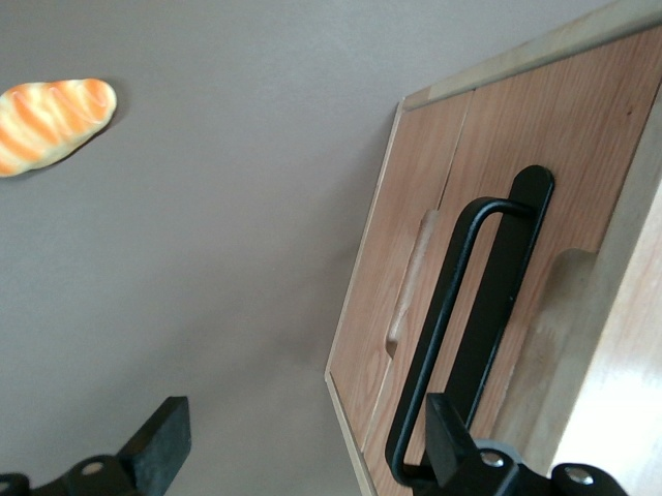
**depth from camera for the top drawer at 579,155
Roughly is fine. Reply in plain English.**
I'd estimate 7 inches.

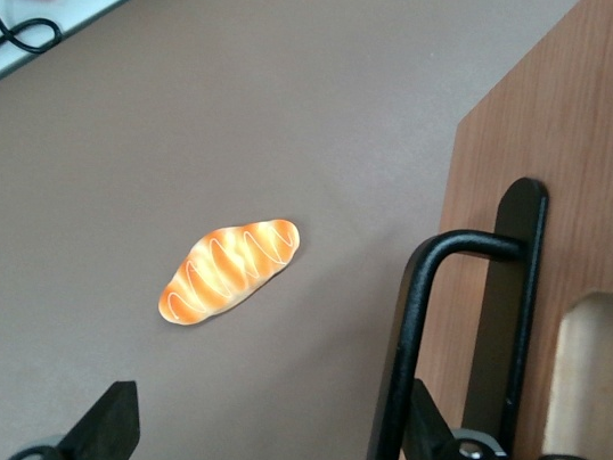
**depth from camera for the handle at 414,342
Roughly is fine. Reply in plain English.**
I'd estimate 5 inches.

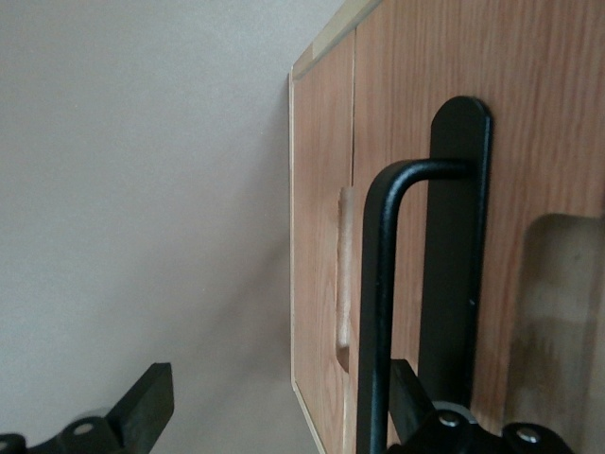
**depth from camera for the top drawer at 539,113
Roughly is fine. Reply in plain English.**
I'd estimate 4 inches.

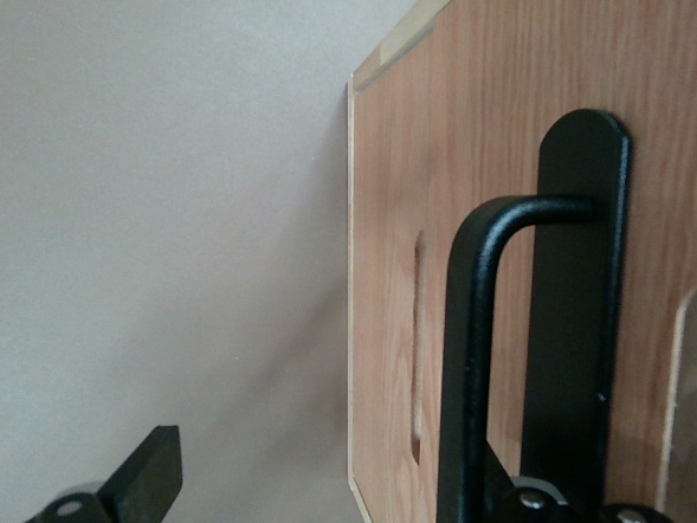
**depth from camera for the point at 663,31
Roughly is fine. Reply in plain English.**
I'd estimate 4 inches.

